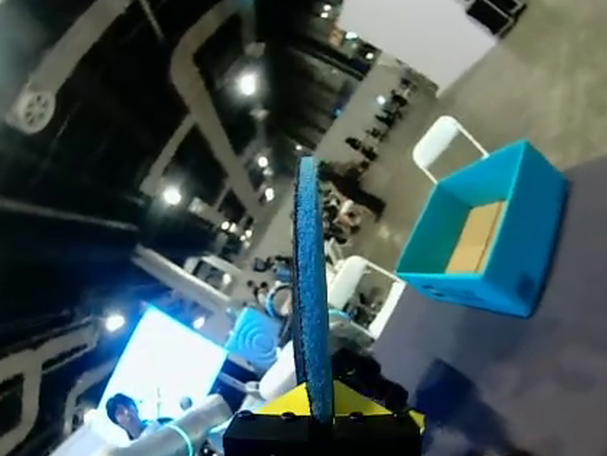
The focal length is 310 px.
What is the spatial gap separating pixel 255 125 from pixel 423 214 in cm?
770.2

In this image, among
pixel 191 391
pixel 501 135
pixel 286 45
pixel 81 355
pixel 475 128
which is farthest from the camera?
pixel 286 45

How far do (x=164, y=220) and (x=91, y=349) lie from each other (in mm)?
3569

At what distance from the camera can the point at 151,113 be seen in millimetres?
5465

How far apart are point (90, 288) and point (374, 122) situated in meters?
7.684

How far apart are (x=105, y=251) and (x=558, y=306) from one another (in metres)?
7.349

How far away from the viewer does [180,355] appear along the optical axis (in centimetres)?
175.5

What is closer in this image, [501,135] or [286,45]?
[501,135]

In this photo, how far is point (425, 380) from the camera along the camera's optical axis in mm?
582

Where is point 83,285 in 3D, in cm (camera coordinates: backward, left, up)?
(-549.0, 500.2, -109.0)

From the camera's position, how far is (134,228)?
6.404 meters

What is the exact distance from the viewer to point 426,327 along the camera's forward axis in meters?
0.708

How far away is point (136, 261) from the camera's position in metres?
6.284

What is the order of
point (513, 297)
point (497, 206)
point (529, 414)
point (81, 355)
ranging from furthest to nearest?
1. point (81, 355)
2. point (497, 206)
3. point (513, 297)
4. point (529, 414)

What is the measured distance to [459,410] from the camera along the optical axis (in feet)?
1.389

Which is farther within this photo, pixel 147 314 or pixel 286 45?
pixel 286 45

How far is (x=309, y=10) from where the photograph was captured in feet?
19.294

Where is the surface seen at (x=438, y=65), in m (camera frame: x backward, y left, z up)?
(-4.744, -2.411, 3.140)

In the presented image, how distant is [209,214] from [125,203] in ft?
7.039

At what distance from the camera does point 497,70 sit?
3062 mm

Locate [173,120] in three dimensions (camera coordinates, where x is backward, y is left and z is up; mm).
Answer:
(-6071, 2888, 2448)

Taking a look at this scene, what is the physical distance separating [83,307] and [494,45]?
9501 millimetres

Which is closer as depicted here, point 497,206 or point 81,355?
point 497,206
